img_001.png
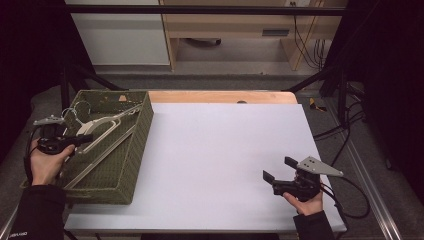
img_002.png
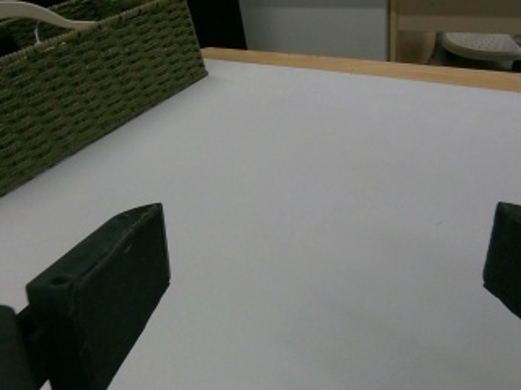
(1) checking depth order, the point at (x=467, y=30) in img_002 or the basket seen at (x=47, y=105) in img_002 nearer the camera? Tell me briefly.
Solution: Looks like the basket seen at (x=47, y=105) in img_002.
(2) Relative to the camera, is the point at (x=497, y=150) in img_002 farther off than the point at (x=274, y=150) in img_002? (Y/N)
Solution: N
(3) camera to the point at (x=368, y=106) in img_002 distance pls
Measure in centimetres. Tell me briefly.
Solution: Looks like 39.3 cm.
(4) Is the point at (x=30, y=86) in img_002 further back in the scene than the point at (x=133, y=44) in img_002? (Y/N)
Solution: N
